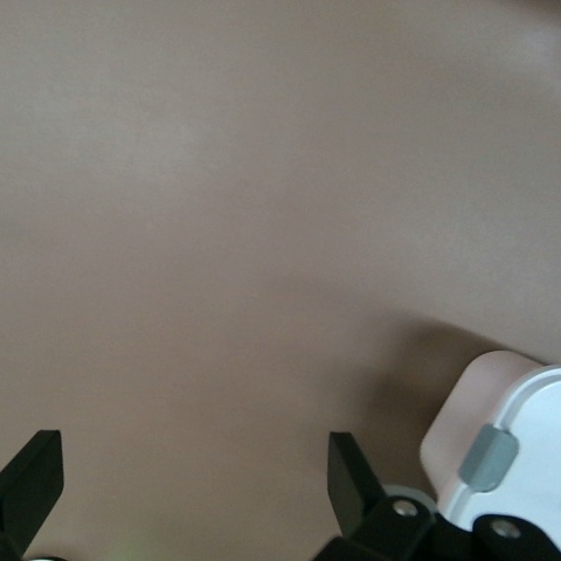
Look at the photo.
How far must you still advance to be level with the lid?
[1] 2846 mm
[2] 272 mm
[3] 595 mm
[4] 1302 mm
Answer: [2] 272 mm
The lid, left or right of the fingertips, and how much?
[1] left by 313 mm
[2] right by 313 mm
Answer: [2] right by 313 mm
